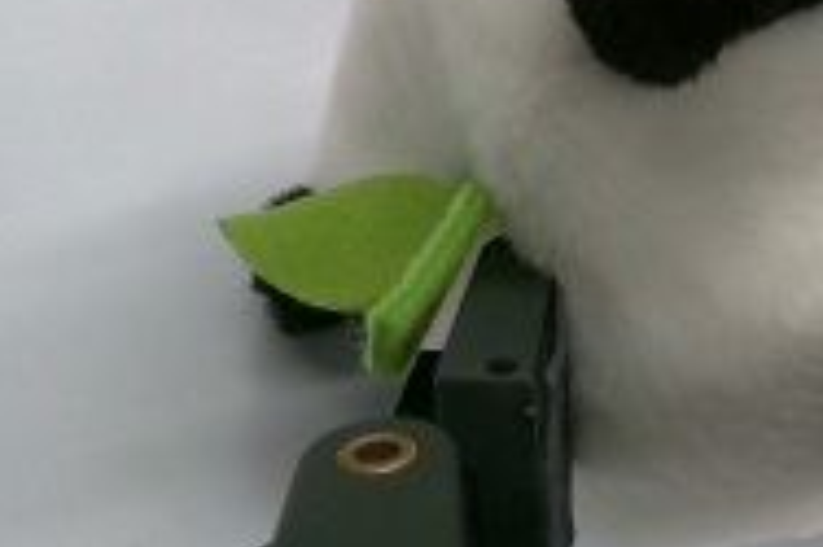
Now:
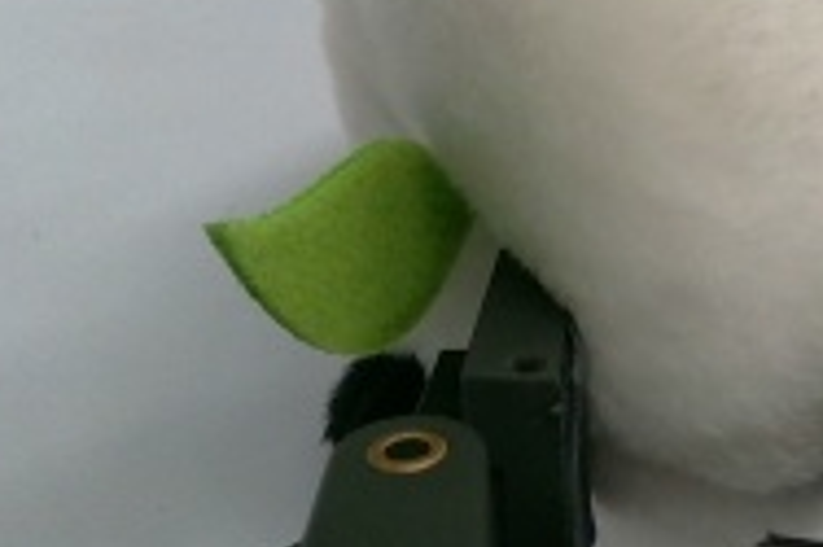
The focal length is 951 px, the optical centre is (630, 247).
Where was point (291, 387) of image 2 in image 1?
hidden
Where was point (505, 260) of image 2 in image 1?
on the gripper
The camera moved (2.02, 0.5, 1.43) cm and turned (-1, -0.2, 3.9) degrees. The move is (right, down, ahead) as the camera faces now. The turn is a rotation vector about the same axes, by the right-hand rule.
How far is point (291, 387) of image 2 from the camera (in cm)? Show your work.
In image 1: hidden, so can't triangulate
Depth ≈ 15.2 cm
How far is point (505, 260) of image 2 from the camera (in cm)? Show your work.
In image 1: it moves with the camera, so can't triangulate
Depth ≈ 9.7 cm
